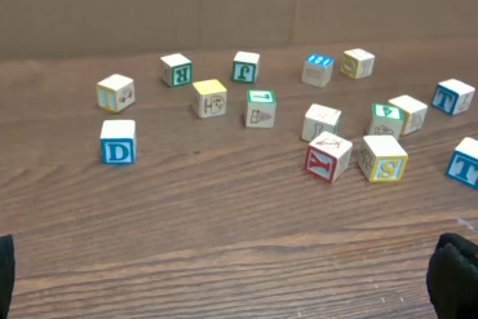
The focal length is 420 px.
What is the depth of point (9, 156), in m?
0.395
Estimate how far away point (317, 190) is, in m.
0.369
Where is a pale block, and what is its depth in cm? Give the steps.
Location: (328, 150)
Opposite edges: (319, 176), (337, 136)
Size in pixels = √((337 - 319)² + (176 - 136)²) = 44 px
Physical size ≈ 4.0 cm
Distance from the camera = focal length · physical size / size in pixels = 420 · 4.0 / 44 = 38.2 cm
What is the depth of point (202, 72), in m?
0.566
